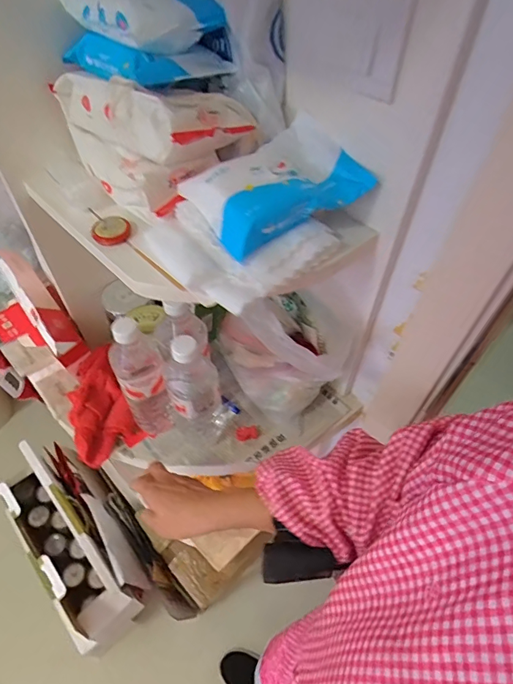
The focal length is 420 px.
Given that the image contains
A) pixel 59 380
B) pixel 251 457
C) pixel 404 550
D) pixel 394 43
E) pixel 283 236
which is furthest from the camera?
pixel 59 380

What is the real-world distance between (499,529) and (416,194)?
0.329 m

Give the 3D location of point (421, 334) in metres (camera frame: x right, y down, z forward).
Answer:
(0.211, -0.009, 0.540)

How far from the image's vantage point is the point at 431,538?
9.33 inches

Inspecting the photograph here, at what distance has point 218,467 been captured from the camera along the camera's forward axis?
63.3cm

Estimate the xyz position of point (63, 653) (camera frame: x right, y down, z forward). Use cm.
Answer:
(-66.1, 107.1, 145.1)

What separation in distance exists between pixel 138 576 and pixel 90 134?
0.935m

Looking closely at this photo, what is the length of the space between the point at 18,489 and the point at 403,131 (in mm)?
1204

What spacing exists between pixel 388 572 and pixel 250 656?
117.3 cm

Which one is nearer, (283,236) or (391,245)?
(283,236)

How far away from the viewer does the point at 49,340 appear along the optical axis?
645 millimetres

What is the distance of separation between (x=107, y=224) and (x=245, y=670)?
4.051 ft

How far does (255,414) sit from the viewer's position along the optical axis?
683 mm

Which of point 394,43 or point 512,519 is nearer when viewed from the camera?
point 512,519

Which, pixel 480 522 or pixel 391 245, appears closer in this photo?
pixel 480 522

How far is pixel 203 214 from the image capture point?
1.368 feet

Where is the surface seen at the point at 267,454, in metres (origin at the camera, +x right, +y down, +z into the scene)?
(0.016, 0.171, 0.642)

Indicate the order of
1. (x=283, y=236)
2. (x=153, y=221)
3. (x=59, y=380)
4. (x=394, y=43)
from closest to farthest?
(x=394, y=43) < (x=283, y=236) < (x=153, y=221) < (x=59, y=380)

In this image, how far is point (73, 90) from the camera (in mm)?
441

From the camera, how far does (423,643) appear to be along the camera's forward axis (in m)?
0.210

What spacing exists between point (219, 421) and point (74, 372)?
253 mm

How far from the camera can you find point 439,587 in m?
0.226

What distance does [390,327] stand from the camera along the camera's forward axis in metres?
0.549
